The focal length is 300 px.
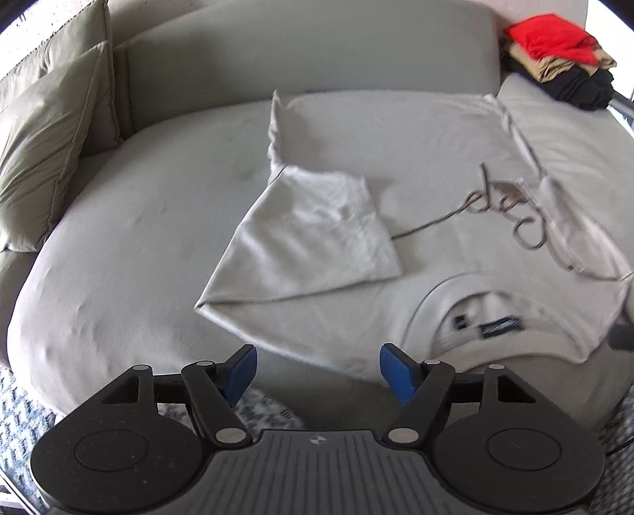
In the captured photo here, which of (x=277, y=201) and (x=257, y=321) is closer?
(x=257, y=321)

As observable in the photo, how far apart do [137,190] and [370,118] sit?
353 mm

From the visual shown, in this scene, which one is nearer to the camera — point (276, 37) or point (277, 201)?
point (277, 201)

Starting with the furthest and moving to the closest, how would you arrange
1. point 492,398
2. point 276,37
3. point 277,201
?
point 276,37
point 277,201
point 492,398

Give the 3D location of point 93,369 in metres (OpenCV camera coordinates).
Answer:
(-0.176, 0.068, 0.173)

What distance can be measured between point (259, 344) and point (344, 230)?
0.12 metres

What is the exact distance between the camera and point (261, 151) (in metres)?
0.36

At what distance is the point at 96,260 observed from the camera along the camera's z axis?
10.28 inches

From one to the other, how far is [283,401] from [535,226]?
27.3cm

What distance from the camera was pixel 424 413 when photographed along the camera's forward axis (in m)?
0.07

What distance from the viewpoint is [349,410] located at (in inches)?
6.07

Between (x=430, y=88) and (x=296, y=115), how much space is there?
27.9cm

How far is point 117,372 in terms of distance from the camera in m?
0.17

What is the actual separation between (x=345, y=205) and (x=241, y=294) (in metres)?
0.13

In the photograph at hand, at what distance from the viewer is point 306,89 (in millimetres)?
487

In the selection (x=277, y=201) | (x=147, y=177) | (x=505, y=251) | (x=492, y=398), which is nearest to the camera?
(x=492, y=398)

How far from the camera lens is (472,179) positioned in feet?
0.94

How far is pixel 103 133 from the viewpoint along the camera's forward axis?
0.49 metres

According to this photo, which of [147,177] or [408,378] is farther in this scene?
[147,177]

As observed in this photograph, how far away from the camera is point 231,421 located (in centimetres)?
6.6

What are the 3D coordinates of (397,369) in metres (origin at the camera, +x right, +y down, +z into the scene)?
(0.032, 0.036, 0.116)

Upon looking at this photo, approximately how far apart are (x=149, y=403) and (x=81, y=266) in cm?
30.3

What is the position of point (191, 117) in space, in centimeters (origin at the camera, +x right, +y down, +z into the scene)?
(-25.7, -32.6, 48.4)
